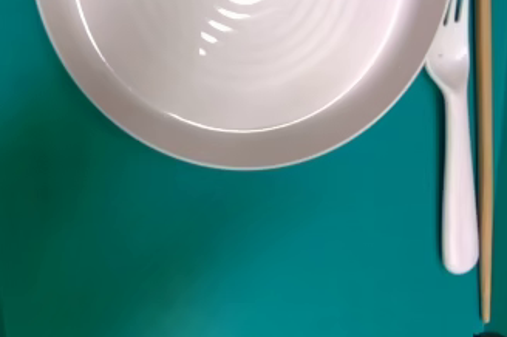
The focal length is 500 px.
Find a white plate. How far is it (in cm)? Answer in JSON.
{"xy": [244, 8], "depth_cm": 23.6}
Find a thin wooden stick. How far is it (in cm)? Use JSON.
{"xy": [484, 297], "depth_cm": 29.3}
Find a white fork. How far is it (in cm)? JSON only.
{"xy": [447, 61], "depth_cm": 25.1}
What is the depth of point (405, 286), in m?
0.287
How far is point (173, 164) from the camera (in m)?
0.255
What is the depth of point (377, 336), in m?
0.293
